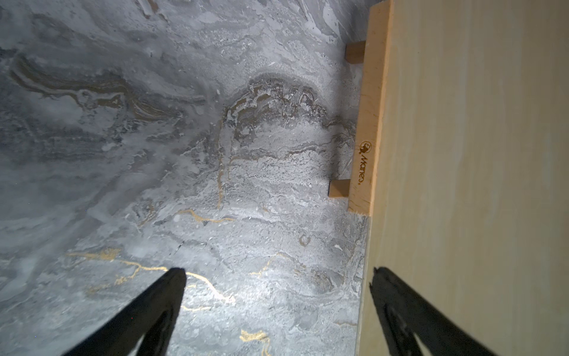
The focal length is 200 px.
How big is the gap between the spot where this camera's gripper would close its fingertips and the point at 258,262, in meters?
0.095

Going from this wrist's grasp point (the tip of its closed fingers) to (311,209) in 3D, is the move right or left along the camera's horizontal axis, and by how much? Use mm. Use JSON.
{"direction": "right", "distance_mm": 33}

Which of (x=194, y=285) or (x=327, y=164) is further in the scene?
(x=327, y=164)

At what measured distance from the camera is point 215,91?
16.6cm

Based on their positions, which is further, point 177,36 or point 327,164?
point 327,164

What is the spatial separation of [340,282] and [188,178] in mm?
200

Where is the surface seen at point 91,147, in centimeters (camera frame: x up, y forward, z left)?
(1.3, 12.8, 12.2)

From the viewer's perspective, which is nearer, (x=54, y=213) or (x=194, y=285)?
(x=54, y=213)

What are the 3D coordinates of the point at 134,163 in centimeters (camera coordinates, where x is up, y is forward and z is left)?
(0.4, 13.9, 10.2)

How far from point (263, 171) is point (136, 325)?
0.133 m

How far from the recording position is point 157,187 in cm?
14.5

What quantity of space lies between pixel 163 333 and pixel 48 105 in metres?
0.139

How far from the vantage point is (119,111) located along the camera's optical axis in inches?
5.32

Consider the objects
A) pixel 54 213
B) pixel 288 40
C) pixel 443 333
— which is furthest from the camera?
pixel 288 40

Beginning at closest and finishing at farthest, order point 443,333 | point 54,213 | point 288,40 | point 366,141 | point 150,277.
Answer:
1. point 443,333
2. point 54,213
3. point 150,277
4. point 366,141
5. point 288,40

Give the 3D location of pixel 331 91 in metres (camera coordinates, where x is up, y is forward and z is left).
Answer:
(0.083, 0.228, -0.057)

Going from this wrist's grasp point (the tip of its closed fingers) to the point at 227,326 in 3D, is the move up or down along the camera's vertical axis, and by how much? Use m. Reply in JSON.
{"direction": "down", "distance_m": 0.074}

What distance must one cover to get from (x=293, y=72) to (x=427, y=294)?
0.733ft

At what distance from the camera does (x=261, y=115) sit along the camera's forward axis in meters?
0.186

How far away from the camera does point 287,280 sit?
0.650 ft

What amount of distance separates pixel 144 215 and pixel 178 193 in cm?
2.6

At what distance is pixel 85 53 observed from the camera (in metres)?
0.127

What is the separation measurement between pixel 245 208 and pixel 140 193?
0.258 ft

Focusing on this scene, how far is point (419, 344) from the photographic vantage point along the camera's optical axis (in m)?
0.079

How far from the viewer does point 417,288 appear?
0.173 m

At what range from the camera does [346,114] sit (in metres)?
0.240

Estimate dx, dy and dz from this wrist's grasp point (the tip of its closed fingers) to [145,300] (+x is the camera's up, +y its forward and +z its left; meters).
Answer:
(0.006, -0.022, 0.050)
